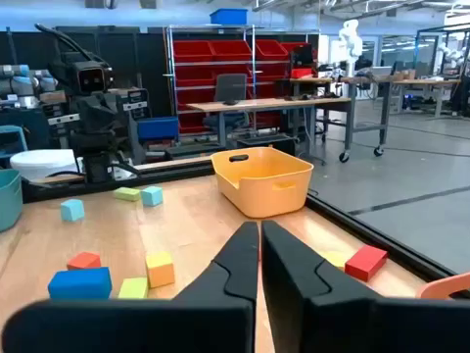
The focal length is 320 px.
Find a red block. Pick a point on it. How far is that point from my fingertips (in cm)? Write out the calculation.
Where the fingertips would meet: at (257, 232), depth ≈ 10.9 cm
Red block: at (365, 263), depth ≈ 38.9 cm
Ahead = object depth − fingertip depth = 38.9 − 10.9 = 28.0 cm
Right of the fingertips ≈ 16.0 cm
Down from the fingertips ≈ 8.6 cm
Total distance = √(ahead² + right² + down²) = √(28.0² + 16.0² + 8.6²) = 33.4 cm
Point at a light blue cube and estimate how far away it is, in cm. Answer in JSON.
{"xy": [71, 207], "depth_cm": 56.7}
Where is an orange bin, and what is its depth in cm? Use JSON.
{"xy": [276, 190], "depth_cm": 53.1}
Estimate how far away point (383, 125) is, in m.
3.803
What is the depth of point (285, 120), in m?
4.082
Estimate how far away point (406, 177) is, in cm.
308.7
